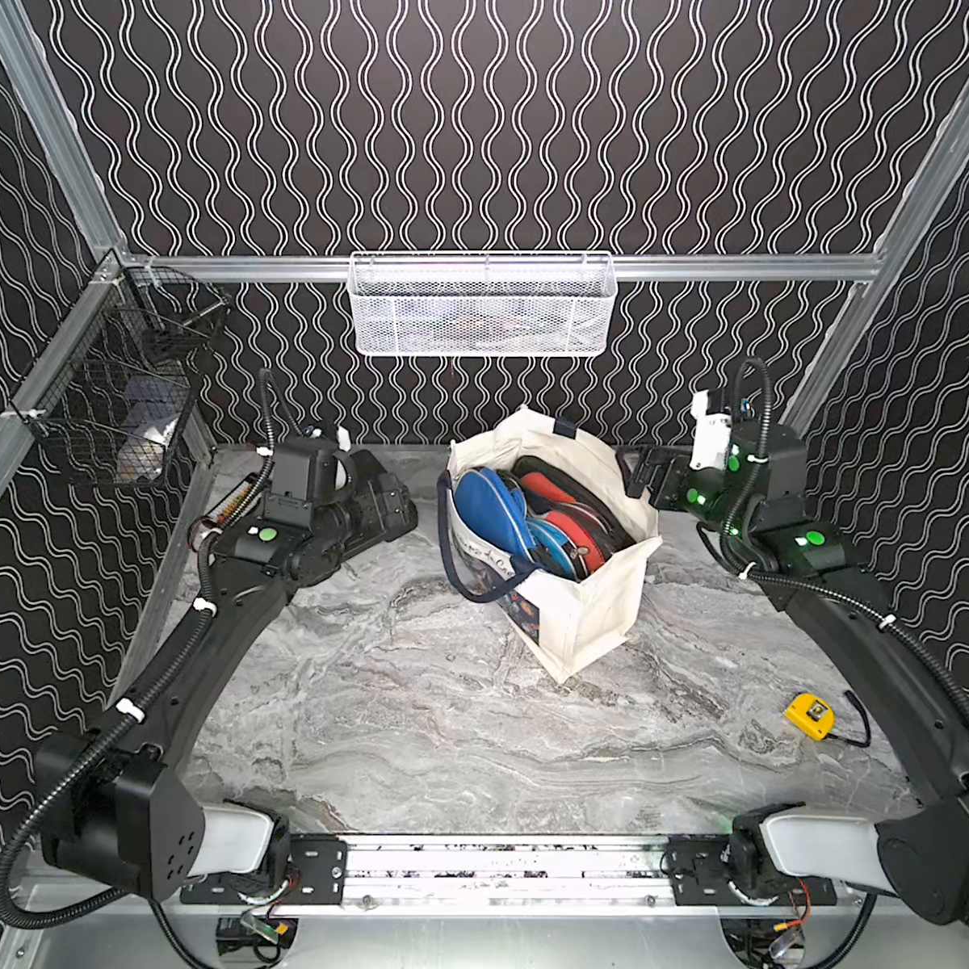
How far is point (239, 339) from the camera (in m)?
1.08
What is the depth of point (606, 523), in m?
0.90
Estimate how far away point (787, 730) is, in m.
0.88
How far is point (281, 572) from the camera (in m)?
0.54
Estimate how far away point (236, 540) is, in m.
0.56
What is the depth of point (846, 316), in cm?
101.5
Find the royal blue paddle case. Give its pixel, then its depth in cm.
(487, 497), 85.9 cm
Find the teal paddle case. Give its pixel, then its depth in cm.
(553, 554), 84.8 cm
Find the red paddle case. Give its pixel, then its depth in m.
(590, 523), 0.883 m
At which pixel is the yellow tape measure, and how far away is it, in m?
(806, 715), 0.853 m
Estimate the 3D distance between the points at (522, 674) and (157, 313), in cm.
84.7
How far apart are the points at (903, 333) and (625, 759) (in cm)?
77.8
